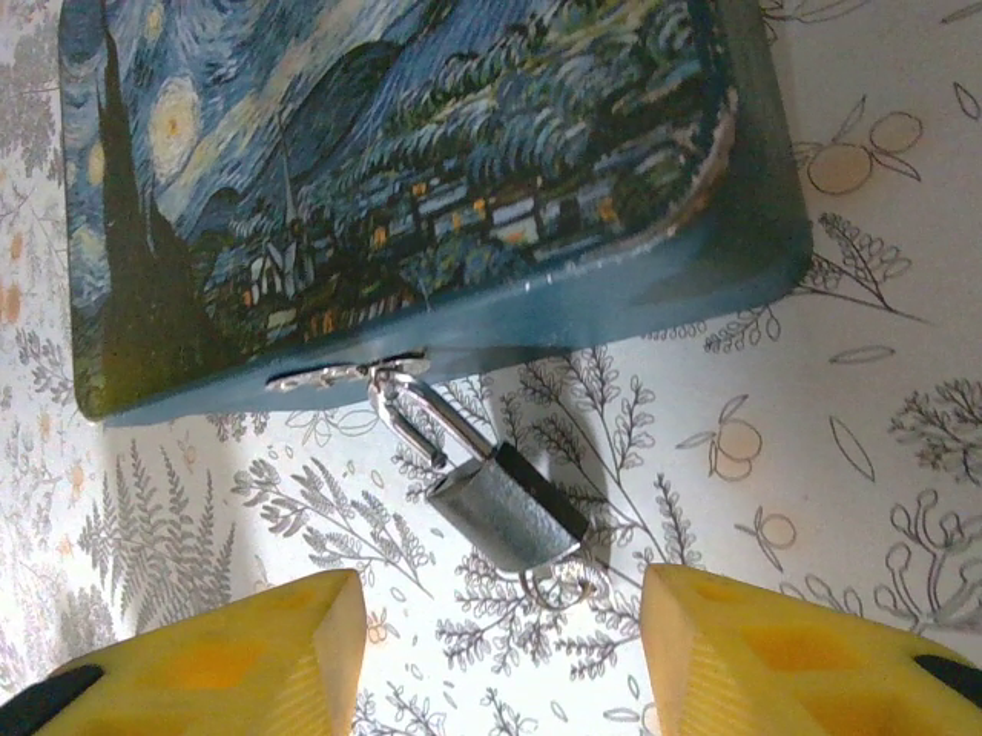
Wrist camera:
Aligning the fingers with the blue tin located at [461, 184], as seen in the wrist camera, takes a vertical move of 59 mm up.
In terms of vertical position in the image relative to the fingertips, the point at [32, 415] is further up.
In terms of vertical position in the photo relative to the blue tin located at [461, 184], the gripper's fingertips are further down.
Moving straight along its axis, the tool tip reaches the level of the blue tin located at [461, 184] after 18 mm.
